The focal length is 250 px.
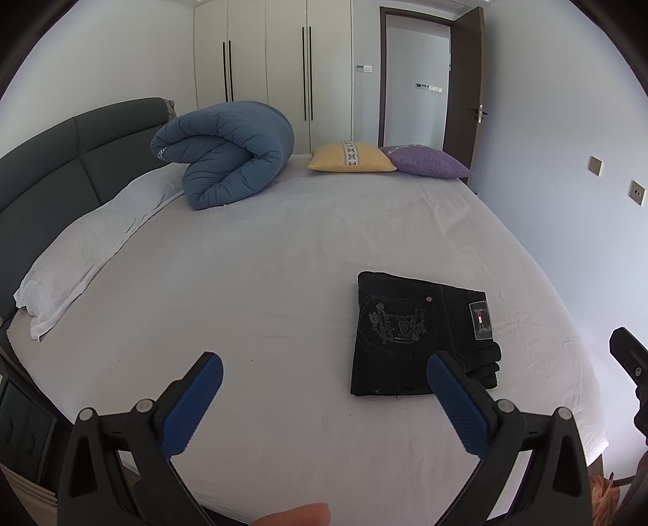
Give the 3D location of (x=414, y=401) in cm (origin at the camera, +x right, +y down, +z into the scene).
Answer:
(13.5, 18.2, 31.6)

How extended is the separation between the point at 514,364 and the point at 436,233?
44.3cm

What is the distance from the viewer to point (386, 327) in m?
0.39

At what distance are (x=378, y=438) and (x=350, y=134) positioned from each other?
2239mm

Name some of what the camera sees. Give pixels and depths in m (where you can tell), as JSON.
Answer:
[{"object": "grey headboard", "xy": [61, 150]}, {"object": "yellow cushion", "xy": [350, 158], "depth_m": 1.038}, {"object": "purple cushion", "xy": [425, 162], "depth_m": 0.974}, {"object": "white bed sheet", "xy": [284, 263], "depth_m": 0.576}, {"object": "rolled blue duvet", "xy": [227, 154], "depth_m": 0.832}]

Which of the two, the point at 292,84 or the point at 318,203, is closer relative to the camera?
the point at 318,203

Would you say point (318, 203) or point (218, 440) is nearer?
point (218, 440)

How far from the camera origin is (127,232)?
80.8cm

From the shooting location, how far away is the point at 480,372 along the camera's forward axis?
1.031ft

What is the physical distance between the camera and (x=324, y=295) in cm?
49.3

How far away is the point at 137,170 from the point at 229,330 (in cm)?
157.5

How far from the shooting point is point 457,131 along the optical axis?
5.852ft

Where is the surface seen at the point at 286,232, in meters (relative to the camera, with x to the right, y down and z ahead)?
(-0.103, -0.131, 0.684)

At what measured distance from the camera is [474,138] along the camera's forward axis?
4.914 feet

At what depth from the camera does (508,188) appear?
1.32m

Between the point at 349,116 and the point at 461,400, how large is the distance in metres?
2.28

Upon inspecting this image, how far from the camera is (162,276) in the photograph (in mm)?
560

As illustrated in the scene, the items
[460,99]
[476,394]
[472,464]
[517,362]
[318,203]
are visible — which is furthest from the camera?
[460,99]
